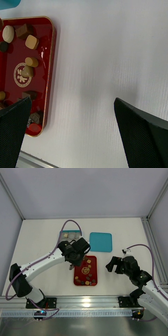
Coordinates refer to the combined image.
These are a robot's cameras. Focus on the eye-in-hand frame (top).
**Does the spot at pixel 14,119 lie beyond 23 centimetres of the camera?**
no

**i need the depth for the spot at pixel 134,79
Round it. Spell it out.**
twenty-two centimetres

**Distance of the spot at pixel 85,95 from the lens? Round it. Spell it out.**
twenty-five centimetres

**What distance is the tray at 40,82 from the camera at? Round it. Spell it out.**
twenty-eight centimetres

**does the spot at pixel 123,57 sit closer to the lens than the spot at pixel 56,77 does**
yes

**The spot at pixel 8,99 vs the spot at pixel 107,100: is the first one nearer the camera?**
no

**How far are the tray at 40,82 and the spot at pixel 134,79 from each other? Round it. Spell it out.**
eighteen centimetres

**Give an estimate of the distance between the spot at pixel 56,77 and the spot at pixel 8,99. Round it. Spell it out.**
fifteen centimetres

